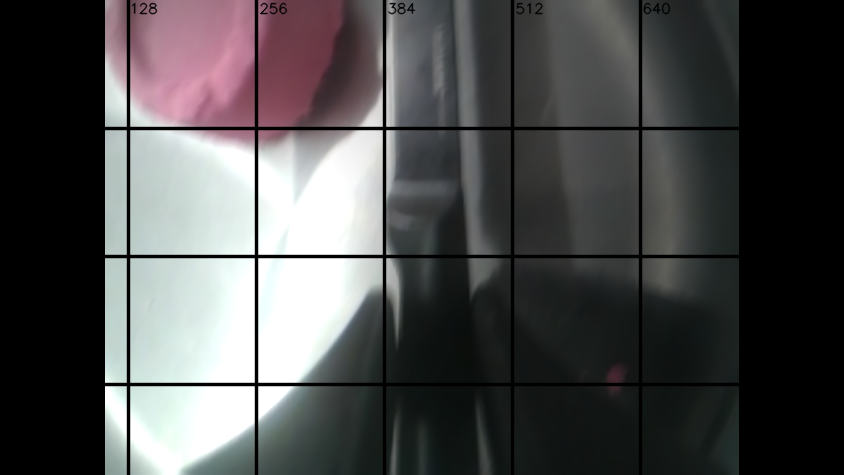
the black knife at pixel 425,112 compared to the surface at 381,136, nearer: the black knife at pixel 425,112
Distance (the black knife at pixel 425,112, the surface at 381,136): 0.05 metres
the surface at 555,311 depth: 0.14 metres
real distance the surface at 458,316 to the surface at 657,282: 0.06 metres
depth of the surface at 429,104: 0.11 metres
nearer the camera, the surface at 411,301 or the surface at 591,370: the surface at 411,301
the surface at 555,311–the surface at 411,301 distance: 0.05 metres
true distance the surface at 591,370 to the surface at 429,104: 0.08 metres
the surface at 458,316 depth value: 0.11 metres
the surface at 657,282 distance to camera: 0.13 metres
